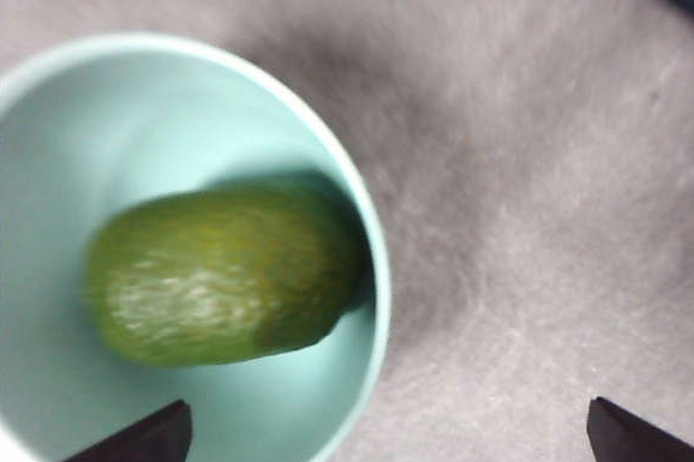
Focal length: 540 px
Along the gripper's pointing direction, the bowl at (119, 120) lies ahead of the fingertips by 0.052 meters.
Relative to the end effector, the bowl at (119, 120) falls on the left.
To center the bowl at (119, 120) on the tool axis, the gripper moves 0.075 meters left and 0.061 meters up.
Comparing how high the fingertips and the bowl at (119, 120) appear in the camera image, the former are lower.
